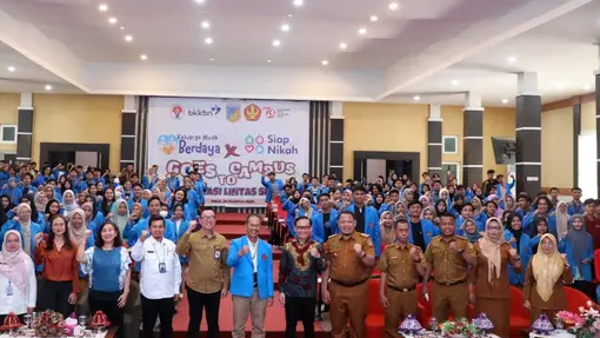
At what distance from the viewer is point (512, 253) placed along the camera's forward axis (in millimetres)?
5397

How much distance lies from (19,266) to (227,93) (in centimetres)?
1238

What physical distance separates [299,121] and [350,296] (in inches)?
497

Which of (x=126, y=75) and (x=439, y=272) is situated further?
(x=126, y=75)

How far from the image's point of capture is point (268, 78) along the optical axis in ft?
55.3

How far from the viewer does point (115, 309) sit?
489 cm

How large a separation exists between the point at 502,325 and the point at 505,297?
273 millimetres

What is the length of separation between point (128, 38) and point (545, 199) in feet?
33.3

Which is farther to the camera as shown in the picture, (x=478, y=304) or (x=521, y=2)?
(x=521, y=2)

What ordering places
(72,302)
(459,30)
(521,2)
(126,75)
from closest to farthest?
(72,302) < (521,2) < (459,30) < (126,75)

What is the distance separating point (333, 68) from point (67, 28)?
7.94 m

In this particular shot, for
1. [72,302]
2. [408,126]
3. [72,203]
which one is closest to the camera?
[72,302]

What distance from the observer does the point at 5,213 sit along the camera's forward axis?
23.5 ft

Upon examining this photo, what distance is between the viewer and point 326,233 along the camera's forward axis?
7.63 m

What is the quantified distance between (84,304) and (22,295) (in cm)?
58

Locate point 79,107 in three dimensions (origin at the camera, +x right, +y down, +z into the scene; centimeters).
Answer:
(-747, -207, 1788)

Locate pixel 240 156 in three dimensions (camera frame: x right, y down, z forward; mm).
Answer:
(-1891, -403, 16957)

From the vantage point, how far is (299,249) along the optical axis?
5137 millimetres

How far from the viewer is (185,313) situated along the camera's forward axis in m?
6.50

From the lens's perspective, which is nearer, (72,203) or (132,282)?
(132,282)

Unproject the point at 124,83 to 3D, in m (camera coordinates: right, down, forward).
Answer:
(-5.46, -2.66, 16.49)

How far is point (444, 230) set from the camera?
5.47 m

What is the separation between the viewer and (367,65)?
1651cm
